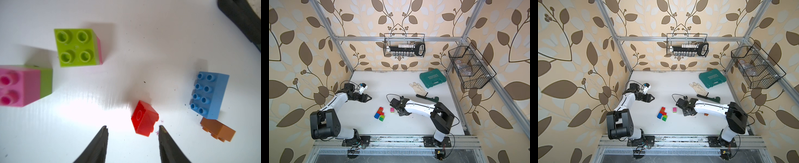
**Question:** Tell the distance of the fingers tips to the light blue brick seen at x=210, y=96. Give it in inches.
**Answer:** about 5.0 inches

